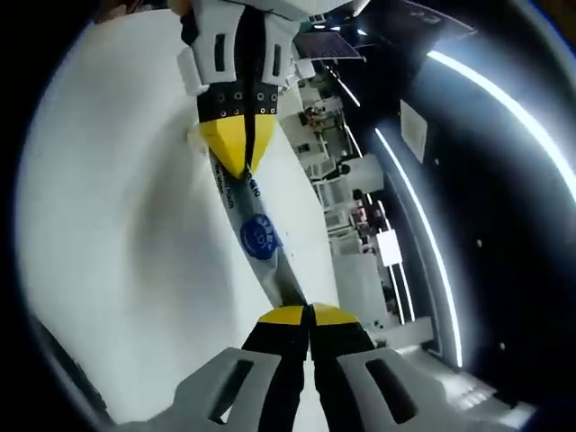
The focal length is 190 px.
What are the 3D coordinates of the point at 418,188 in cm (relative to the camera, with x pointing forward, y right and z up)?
(359.6, 240.1, 69.9)

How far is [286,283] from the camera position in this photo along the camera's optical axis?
0.118 m

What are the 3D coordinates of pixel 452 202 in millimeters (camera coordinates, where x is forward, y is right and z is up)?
(2556, 2466, 322)

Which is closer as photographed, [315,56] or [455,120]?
[315,56]

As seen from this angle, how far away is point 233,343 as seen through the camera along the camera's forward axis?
0.609 feet

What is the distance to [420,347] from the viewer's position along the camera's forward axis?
389.4cm

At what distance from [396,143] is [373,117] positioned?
1091mm

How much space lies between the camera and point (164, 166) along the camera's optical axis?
158 millimetres

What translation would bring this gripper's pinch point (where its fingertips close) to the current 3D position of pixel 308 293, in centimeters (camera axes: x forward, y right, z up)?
(36.7, -0.6, -14.1)

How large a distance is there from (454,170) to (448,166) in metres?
0.145

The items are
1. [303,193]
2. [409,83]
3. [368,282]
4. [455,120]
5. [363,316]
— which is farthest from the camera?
[409,83]

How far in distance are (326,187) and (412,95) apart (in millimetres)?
2351

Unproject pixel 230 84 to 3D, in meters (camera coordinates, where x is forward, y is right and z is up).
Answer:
(0.084, -0.043, 0.079)

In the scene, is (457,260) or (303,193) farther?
(457,260)

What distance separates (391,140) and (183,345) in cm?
482.9

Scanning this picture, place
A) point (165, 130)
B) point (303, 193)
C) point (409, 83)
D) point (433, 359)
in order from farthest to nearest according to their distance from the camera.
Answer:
point (433, 359) > point (409, 83) > point (303, 193) > point (165, 130)

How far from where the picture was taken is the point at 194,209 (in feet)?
0.645

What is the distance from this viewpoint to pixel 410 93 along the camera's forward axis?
8.087ft

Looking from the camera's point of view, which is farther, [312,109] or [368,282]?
[312,109]

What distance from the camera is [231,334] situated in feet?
0.623

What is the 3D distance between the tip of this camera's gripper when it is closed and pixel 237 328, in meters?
0.147

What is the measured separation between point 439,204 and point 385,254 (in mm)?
1423

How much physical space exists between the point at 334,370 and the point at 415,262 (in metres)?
5.361

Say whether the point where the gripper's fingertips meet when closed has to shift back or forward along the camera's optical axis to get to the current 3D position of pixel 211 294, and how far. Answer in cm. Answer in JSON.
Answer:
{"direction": "forward", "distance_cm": 5.5}

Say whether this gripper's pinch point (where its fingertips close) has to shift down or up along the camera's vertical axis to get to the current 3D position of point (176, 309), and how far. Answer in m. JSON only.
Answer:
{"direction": "down", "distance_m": 0.026}

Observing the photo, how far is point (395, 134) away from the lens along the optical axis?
3663mm

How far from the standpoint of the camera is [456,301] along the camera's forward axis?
2.676m
